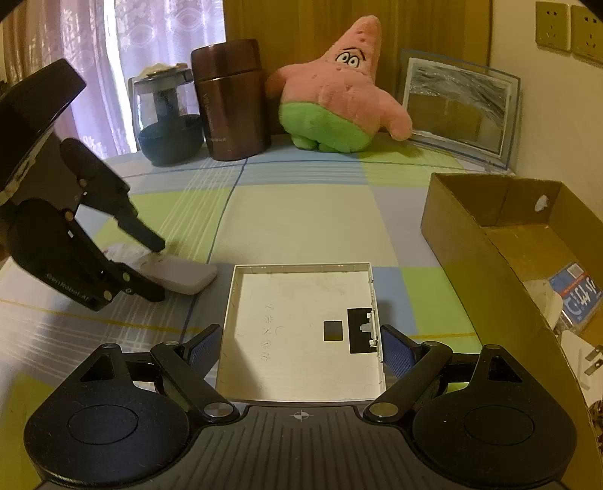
distance from camera to the brown cardboard box @ x=490, y=241?
The camera sees the brown cardboard box @ x=490, y=241 at a depth of 5.9 inches.
Now find how far the brown cardboard box @ x=490, y=241 is from the flat white square plastic cover @ x=302, y=332.
From the flat white square plastic cover @ x=302, y=332 to the brown cardboard box @ x=490, y=241 it is 5.0 inches.
How far apart are the surface at x=434, y=346 and the surface at x=125, y=114 in real space, point to point?
Taking depth into account, the surface at x=434, y=346 and the surface at x=125, y=114 are 64.1 inches apart.
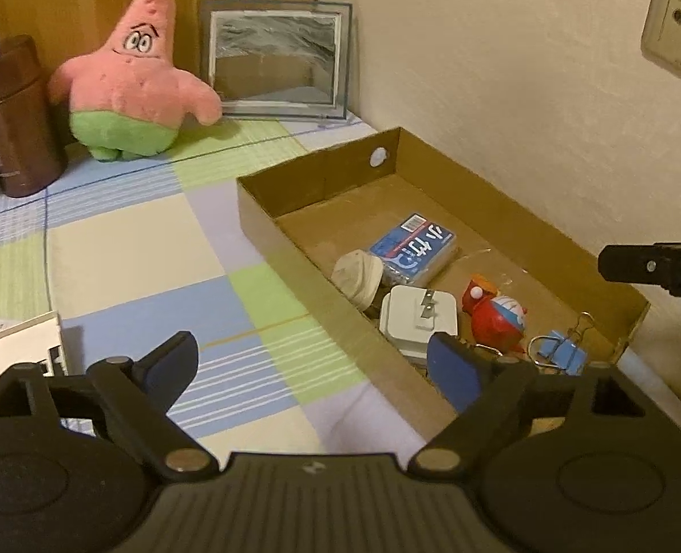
distance from camera to the surface at x=86, y=404?
The camera sees the surface at x=86, y=404 at a depth of 3.2 inches.
Now find how far the red toy @ x=497, y=314 is from the surface at x=122, y=484.
From the surface at x=122, y=484 to the red toy @ x=497, y=314 it is 12.0 inches.
How far apart are the surface at x=73, y=119 and the surface at x=618, y=386 in real space, point to point?
Taking depth into account, the surface at x=73, y=119 and the surface at x=618, y=386 are 22.6 inches apart.
